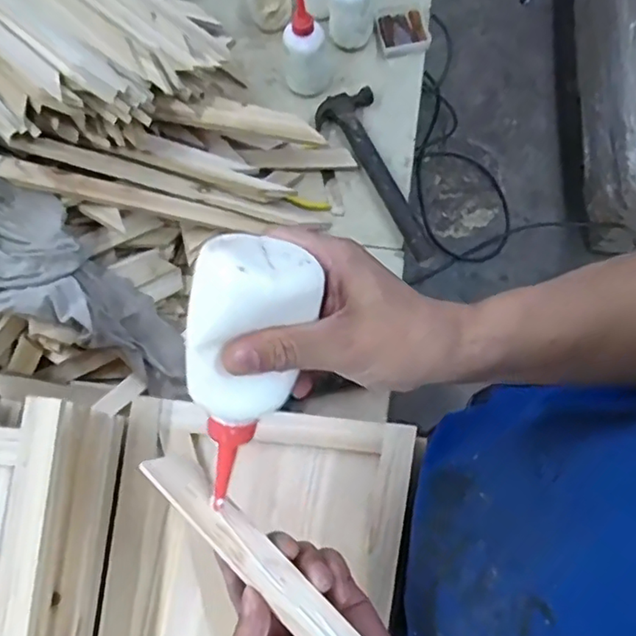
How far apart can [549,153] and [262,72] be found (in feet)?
3.025

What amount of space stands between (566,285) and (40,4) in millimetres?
730

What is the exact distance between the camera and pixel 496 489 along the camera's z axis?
1.235ft

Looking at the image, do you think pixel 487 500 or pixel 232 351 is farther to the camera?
pixel 487 500

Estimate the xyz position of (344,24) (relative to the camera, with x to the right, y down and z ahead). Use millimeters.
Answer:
(40, -420, 851)

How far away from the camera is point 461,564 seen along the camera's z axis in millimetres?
370

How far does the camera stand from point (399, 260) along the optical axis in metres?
0.781

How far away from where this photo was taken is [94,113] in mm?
714

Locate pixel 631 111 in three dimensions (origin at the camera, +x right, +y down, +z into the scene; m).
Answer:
(0.647, -0.423, 1.188)

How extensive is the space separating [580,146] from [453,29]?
526mm

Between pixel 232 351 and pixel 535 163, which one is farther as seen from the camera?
pixel 535 163

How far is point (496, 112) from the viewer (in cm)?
158.0

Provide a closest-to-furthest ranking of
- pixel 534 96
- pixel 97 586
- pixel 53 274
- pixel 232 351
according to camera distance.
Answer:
pixel 232 351 → pixel 97 586 → pixel 53 274 → pixel 534 96

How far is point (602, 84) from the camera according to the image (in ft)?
4.436

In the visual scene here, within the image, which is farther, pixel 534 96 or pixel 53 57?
pixel 534 96

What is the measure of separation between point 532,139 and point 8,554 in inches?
58.62

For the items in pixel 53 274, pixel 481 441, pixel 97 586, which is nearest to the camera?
pixel 481 441

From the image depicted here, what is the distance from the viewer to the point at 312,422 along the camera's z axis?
51.9cm

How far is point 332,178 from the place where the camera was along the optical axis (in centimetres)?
81.5

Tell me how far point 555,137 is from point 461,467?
1.313 metres

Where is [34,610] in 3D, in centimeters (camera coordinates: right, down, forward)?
(-20.5, 21.2, 41.1)

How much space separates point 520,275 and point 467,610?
1.238 meters

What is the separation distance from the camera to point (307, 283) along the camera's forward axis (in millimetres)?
296
